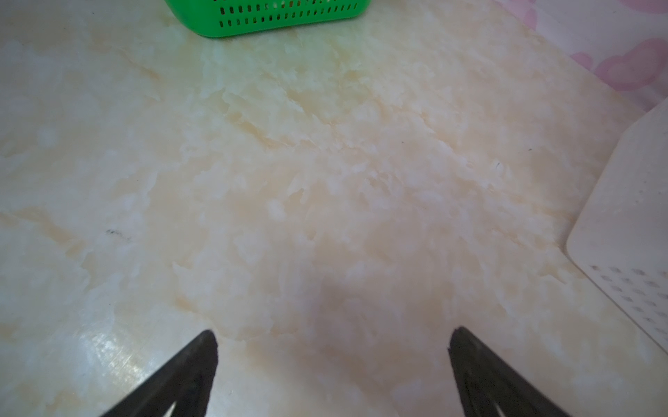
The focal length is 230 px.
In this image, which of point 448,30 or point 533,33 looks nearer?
point 448,30

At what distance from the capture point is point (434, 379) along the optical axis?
0.551ft

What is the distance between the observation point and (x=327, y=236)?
0.605 feet

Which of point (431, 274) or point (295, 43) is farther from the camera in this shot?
point (295, 43)

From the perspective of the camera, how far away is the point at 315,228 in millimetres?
185

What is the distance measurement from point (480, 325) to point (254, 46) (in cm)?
30.5

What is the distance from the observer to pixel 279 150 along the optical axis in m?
0.199

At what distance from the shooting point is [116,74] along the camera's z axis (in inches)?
7.64

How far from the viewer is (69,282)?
0.490 feet

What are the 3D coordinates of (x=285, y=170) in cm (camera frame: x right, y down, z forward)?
(-3.9, -3.0, 19.4)

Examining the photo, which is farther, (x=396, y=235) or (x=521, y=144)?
(x=521, y=144)

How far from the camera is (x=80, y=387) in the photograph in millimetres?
136

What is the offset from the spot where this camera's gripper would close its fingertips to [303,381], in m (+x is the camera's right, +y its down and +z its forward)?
(-0.018, 0.057, 0.061)

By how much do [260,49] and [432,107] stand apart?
0.179m

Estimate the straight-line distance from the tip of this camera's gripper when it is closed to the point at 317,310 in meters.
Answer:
0.077

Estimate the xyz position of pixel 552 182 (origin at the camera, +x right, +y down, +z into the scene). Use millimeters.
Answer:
(223, -24, 237)

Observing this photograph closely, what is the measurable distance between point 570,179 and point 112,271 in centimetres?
40.8

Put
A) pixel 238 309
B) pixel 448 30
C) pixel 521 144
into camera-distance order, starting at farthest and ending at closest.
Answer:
1. pixel 448 30
2. pixel 521 144
3. pixel 238 309

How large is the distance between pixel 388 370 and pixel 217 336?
0.392 ft

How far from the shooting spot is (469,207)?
8.40 inches

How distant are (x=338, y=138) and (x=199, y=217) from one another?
0.128 meters

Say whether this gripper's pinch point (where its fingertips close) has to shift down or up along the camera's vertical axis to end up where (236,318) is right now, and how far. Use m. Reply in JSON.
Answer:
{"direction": "down", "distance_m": 0.019}

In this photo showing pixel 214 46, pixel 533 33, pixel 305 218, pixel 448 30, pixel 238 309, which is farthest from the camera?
pixel 533 33

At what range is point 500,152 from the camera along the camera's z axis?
237mm

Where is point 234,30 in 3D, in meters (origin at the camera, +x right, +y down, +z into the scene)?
(-0.088, -0.150, 0.210)

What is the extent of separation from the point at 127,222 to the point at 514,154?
0.345 meters

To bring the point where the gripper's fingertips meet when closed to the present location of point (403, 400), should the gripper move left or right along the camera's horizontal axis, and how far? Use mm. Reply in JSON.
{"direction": "right", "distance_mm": 50}
